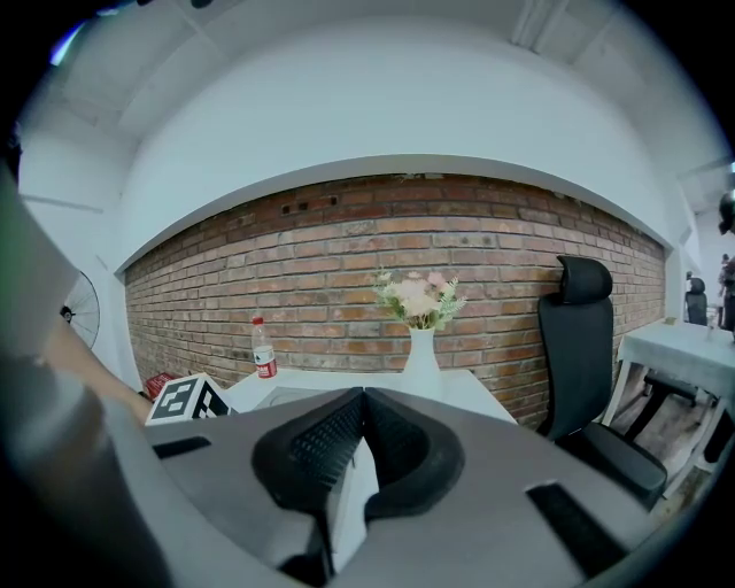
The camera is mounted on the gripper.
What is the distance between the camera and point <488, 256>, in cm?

50.5cm

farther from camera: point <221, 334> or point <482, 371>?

point <221, 334>

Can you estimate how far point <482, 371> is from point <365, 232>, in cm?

63.6cm

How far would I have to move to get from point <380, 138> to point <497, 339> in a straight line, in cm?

74.6cm

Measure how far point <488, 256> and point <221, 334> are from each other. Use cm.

113.5cm

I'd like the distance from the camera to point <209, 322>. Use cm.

66.2cm

